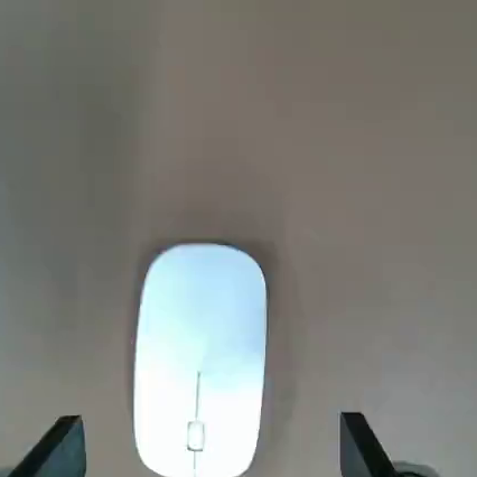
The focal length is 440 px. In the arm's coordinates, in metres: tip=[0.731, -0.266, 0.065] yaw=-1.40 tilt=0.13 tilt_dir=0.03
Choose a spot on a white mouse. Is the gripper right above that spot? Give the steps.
White mouse: pixel (202, 359)
Where the gripper would land: (220, 385)
Gap right in the picture ≈ -0.008 m
Gap up in the picture ≈ 0.012 m
Picture right, in the arm's axes = (cos(yaw), sin(yaw)) = (cos(-1.40), sin(-1.40)) = (0.170, -0.985)
Picture up, in the arm's axes = (-sin(yaw), cos(yaw)) = (0.985, 0.170)
Move = gap right · picture right + gap up · picture up = -0.008 · (0.170, -0.985) + 0.012 · (0.985, 0.170) = (0.010, 0.010) m
Goal = tip + move = (0.731, -0.266) + (0.010, 0.010) = (0.741, -0.256) m
Length of the move = √(0.010² + 0.010²) = 0.014 m
Lined up (within 0.02 m)? 0.014 < 0.02, so yes
